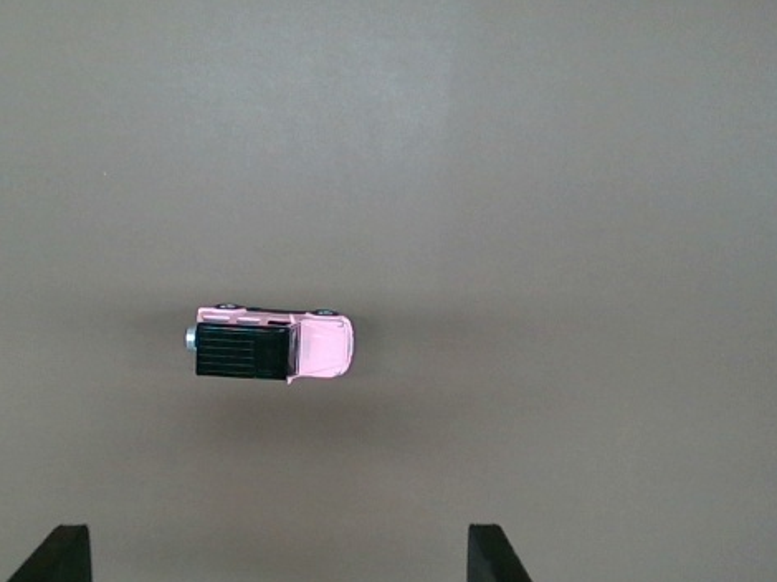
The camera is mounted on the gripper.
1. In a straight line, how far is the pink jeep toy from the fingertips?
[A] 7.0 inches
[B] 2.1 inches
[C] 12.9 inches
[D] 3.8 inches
[C] 12.9 inches
